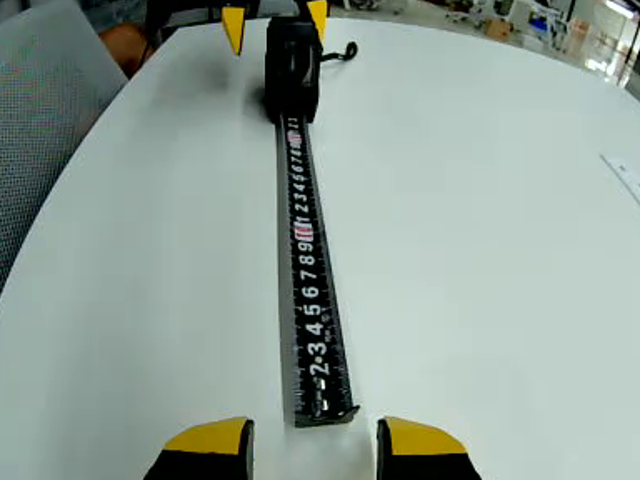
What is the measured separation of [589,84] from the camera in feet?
1.848

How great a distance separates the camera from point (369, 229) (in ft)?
0.694

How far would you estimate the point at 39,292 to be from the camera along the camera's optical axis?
161 millimetres

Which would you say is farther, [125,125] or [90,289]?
[125,125]

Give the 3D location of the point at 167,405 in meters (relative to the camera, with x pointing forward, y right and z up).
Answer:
(0.134, -0.067, -0.073)

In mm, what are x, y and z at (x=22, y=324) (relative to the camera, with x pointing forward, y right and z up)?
(146, -172, -48)

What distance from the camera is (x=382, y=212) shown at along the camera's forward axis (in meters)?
0.222

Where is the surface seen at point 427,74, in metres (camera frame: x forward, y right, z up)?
(0.397, 0.136, 0.210)

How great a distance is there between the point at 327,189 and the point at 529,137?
0.816ft

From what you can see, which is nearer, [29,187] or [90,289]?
[90,289]

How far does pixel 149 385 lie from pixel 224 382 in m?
0.036

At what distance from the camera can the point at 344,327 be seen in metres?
0.168

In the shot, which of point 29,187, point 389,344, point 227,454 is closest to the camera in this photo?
point 227,454

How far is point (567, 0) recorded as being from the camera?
123.49 inches

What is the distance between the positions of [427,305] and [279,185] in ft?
0.391

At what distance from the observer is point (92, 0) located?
159.5 centimetres

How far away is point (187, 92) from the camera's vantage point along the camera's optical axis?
12.90 inches

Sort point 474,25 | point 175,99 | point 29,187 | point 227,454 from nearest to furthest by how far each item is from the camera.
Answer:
1. point 227,454
2. point 29,187
3. point 175,99
4. point 474,25

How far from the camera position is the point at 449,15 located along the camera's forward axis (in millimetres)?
3434

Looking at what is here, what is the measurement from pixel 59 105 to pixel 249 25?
0.359 metres

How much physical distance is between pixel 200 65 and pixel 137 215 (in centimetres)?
26.4

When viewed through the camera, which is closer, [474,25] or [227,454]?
[227,454]

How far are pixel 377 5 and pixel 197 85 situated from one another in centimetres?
373.5
